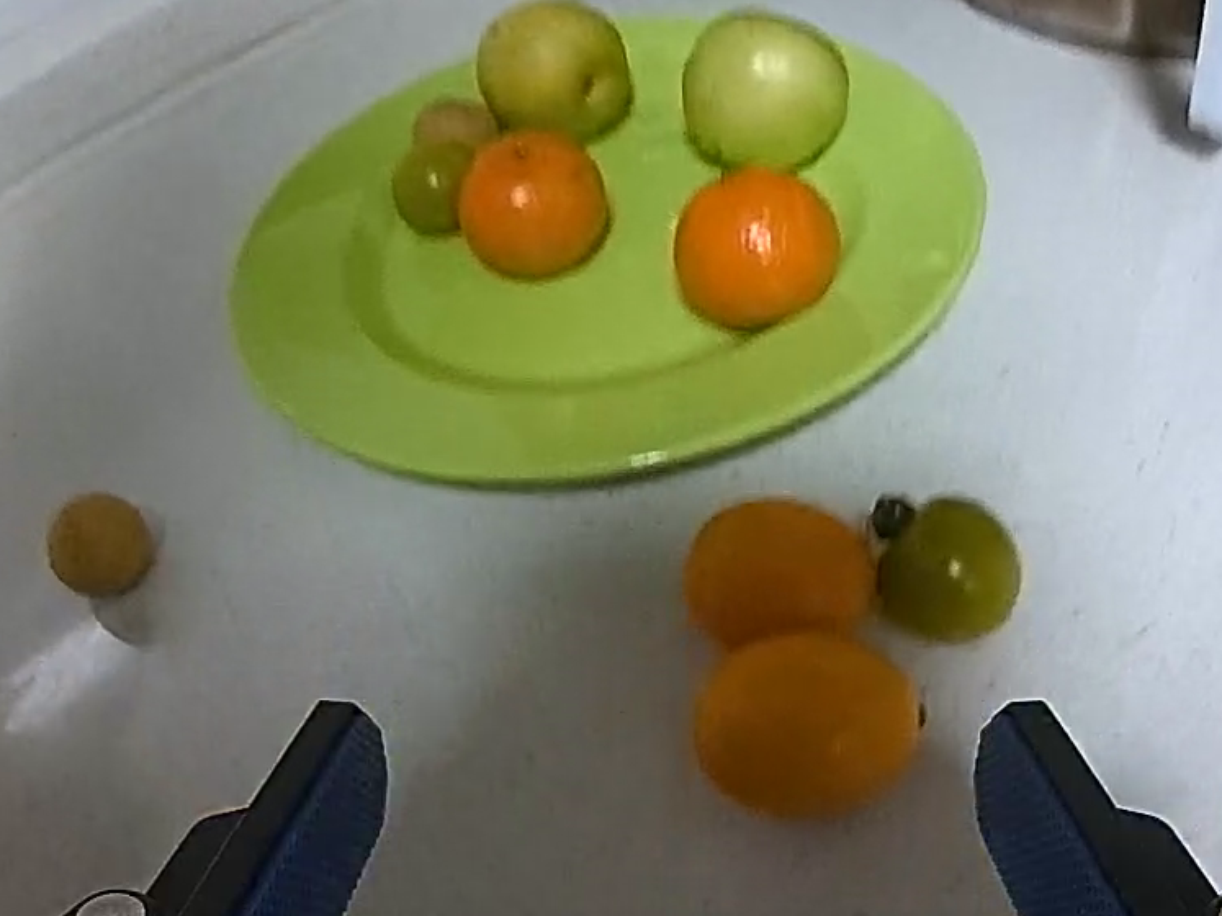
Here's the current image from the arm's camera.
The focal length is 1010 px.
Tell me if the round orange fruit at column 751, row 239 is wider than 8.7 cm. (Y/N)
N
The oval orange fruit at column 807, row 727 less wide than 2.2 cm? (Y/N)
N
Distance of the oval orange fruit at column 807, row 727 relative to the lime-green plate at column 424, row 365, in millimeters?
147 mm
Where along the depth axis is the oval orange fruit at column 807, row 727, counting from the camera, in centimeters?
15.8 cm
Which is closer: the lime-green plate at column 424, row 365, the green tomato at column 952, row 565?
the green tomato
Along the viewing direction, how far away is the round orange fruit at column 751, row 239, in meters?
0.234 m
